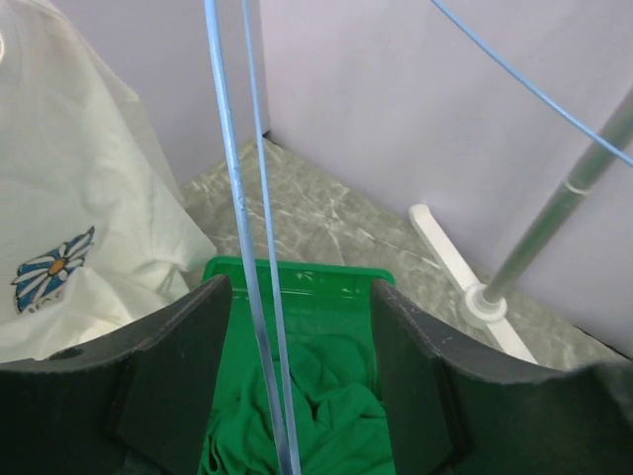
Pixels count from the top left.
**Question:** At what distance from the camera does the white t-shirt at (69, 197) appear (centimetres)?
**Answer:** 33cm.

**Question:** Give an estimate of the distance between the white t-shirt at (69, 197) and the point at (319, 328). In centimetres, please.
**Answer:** 33cm.

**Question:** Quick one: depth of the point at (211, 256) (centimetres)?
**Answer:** 51cm.

